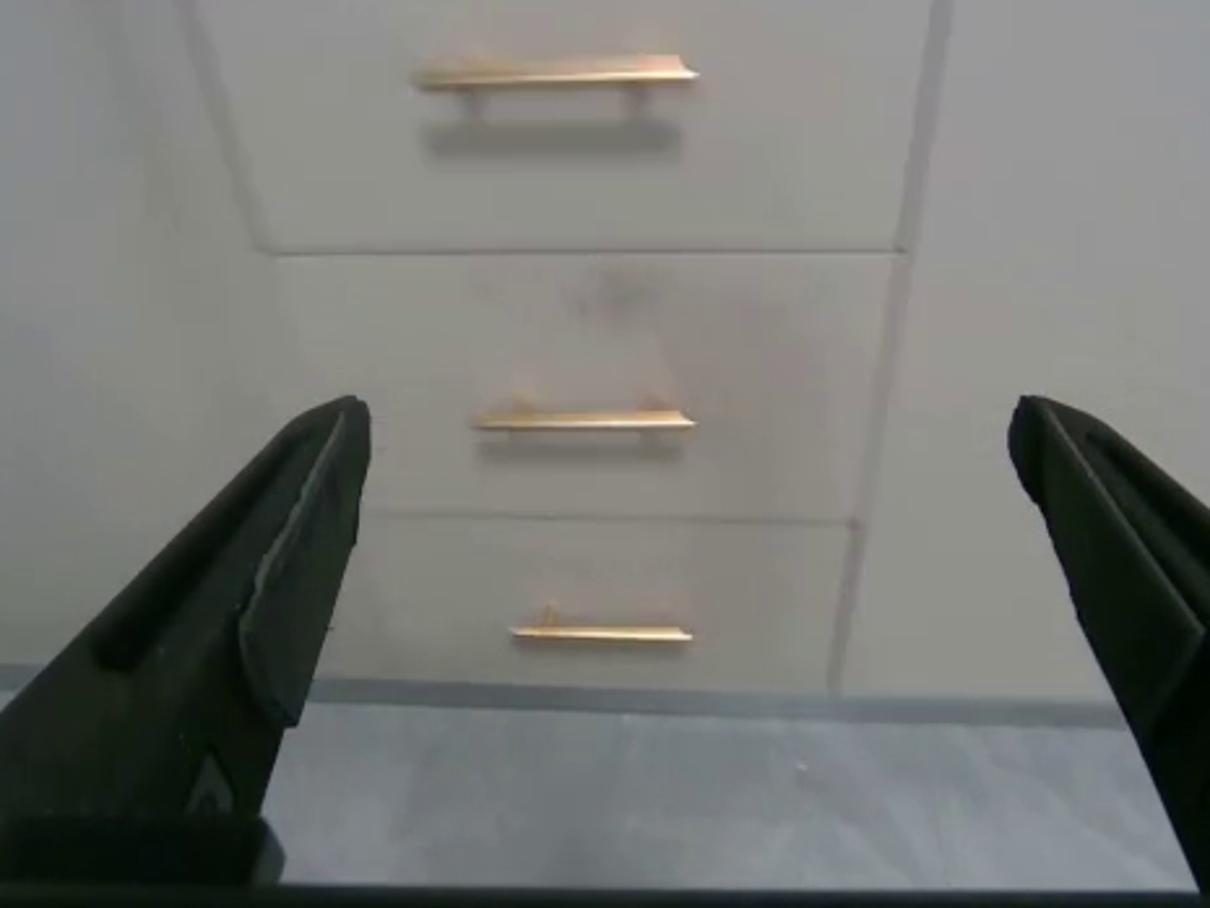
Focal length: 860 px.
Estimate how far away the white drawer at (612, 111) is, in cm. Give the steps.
True size ≈ 40.2 cm
Edges: (222, 111), (912, 111)
Size in the image = 912 - 222 = 690 px
Distance = focal length * true size / size in the image = 860 * 40.2 / 690 = 50.1 cm
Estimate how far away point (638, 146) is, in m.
0.504
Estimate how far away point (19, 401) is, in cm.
65.1
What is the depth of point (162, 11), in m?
0.464
